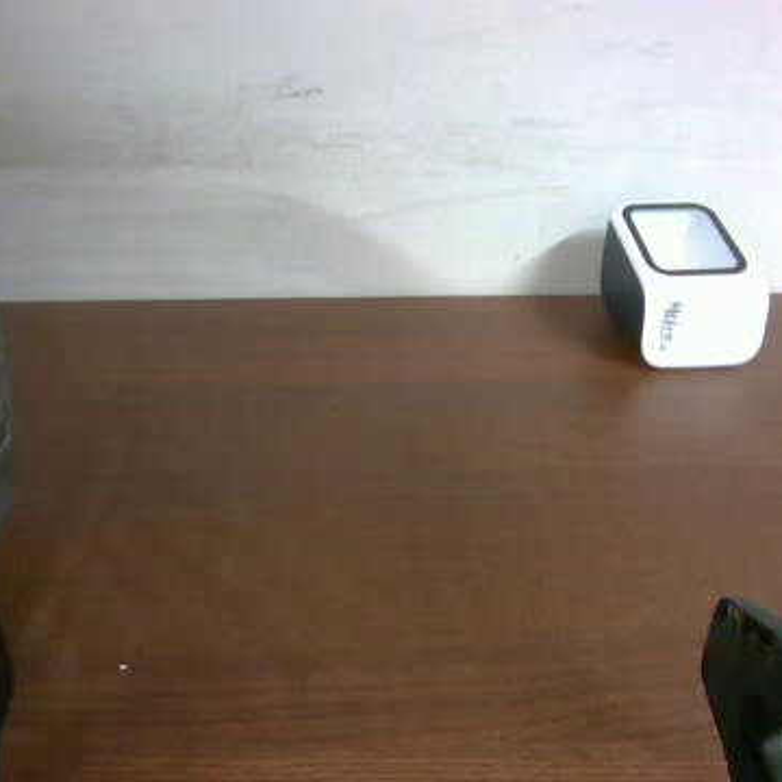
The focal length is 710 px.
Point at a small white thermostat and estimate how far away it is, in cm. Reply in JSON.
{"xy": [687, 294], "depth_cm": 48.3}
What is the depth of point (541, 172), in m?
0.579
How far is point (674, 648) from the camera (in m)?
0.297
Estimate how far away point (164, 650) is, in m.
0.300
